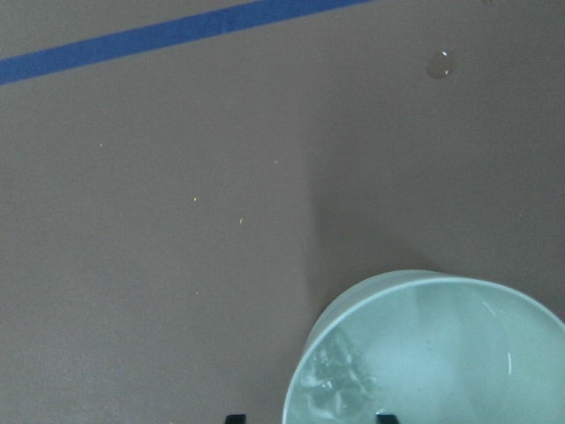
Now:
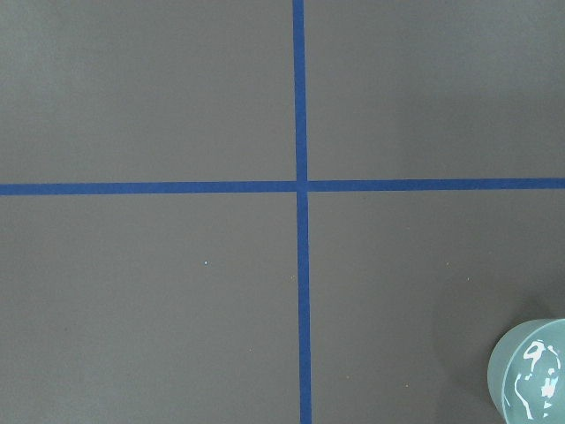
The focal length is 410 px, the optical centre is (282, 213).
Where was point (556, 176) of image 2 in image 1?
out of view
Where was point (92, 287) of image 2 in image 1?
out of view
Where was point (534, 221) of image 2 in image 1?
[361, 77]
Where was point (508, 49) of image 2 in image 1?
out of view
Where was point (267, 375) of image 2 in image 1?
out of view
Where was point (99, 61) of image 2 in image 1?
out of view
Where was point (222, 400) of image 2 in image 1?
out of view
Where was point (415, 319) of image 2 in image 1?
[163, 310]
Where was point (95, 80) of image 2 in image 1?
out of view
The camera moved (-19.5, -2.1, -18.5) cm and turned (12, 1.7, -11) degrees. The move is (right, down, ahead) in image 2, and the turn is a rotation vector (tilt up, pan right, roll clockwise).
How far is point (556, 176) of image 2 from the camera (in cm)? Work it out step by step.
In image 1: out of view, so can't triangulate
Depth ≈ 37.7 cm
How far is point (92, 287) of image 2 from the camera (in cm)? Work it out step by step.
In image 1: out of view, so can't triangulate
Depth ≈ 36.2 cm
